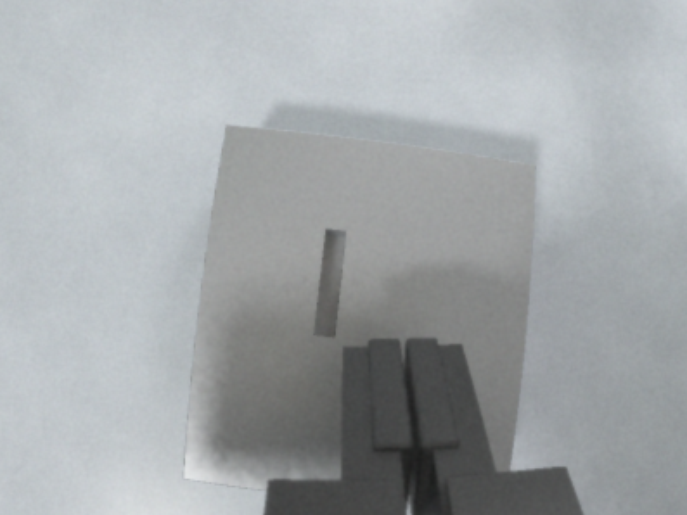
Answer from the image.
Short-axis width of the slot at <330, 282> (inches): 0.2
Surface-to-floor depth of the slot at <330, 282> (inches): 0.4
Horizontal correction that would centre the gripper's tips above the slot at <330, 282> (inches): 1.1
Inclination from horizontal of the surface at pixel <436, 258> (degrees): 0
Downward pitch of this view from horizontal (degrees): 82
